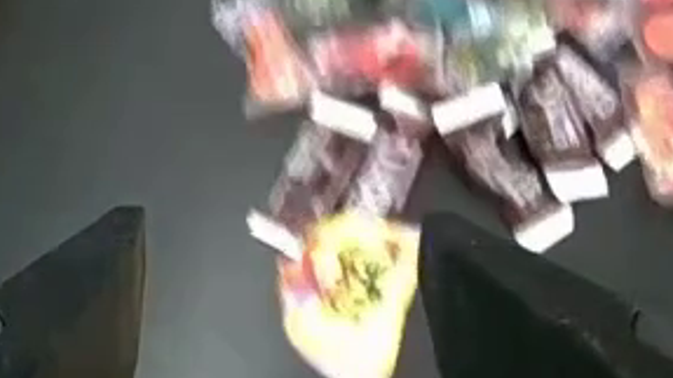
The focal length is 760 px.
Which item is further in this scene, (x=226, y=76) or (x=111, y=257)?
(x=226, y=76)

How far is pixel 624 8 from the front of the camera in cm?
38.6

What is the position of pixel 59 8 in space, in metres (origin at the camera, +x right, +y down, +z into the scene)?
(-0.154, -0.100, 0.399)

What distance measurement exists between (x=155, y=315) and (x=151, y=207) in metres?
0.052

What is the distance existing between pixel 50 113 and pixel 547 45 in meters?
0.250

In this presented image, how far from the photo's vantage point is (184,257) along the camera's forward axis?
355mm

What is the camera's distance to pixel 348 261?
0.338 metres

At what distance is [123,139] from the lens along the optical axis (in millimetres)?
374

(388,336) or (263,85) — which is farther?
(263,85)

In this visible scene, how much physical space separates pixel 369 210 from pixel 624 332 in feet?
0.915

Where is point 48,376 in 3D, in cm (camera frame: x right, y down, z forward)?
(-2.4, 1.6, 6.2)

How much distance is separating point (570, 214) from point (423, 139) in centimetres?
7.2

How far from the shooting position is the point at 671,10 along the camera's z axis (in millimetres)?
387

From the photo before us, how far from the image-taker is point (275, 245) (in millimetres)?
352

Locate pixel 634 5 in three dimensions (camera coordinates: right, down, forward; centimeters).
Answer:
(14.2, -8.9, 38.6)

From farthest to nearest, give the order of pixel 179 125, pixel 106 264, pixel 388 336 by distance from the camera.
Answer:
pixel 179 125 → pixel 388 336 → pixel 106 264

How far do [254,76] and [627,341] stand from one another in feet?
1.059

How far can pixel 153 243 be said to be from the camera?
358 millimetres

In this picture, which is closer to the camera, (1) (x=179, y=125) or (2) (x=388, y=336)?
(2) (x=388, y=336)

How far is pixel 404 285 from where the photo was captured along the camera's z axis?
344 mm

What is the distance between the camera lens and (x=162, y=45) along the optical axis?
391mm

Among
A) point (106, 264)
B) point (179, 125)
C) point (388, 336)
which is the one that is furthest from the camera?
point (179, 125)

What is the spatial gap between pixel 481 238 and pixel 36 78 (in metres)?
0.344
